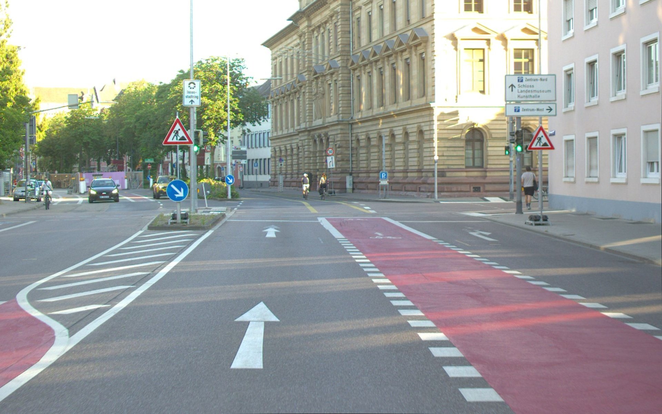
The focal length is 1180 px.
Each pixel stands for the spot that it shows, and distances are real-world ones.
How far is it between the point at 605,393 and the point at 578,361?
1.36 meters

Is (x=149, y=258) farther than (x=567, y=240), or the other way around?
(x=567, y=240)

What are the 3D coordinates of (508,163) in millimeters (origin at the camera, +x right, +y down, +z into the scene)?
(11068, -2386, 72691)

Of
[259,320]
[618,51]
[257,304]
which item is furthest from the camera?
[618,51]

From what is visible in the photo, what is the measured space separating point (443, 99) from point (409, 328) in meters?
61.3

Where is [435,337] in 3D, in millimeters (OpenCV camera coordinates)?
(984, 1234, 10914)

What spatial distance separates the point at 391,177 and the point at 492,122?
7.18m

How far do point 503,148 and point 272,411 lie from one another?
66.3 m

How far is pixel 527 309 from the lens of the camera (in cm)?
1316

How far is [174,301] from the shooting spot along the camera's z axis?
44.6 ft

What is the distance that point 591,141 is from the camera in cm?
4265

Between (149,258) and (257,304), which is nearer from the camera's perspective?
(257,304)

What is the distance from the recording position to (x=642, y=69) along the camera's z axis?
36585 mm

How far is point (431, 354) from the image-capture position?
9868 mm

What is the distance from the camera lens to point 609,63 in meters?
40.0

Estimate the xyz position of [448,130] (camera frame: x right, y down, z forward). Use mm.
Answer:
(7300, -4399, 72064)

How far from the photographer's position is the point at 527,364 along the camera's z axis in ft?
30.9

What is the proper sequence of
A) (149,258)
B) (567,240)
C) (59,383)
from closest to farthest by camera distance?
(59,383) < (149,258) < (567,240)

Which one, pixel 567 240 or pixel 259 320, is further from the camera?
pixel 567 240

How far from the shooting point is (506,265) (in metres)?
19.4

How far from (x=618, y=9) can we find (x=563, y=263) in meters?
20.3

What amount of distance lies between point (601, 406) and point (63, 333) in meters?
5.19

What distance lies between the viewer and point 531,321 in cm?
1213
